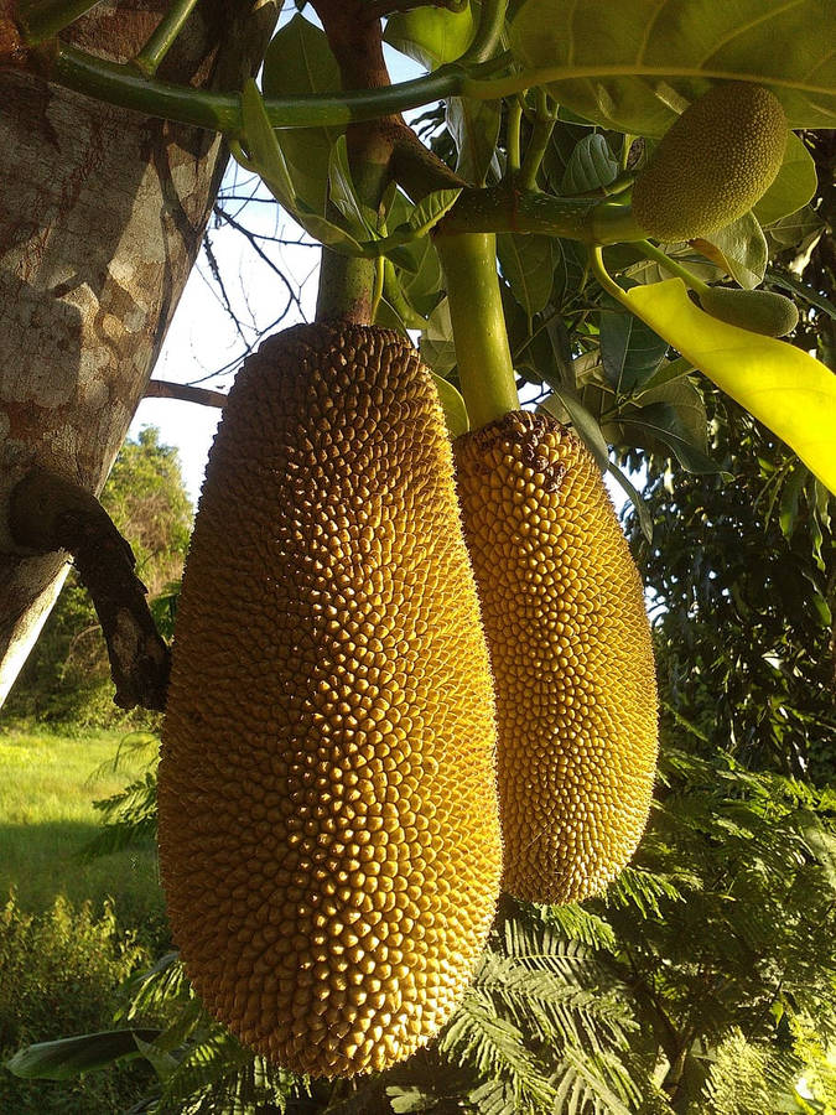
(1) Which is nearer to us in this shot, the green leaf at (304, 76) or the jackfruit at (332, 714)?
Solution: jackfruit
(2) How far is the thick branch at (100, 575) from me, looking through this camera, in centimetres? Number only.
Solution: 82.3
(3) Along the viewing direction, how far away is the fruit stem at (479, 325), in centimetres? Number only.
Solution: 106.3
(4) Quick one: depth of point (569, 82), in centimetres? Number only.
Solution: 83.6
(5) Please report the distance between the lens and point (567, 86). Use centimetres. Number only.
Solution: 83.8
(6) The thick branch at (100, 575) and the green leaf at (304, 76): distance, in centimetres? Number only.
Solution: 43.4
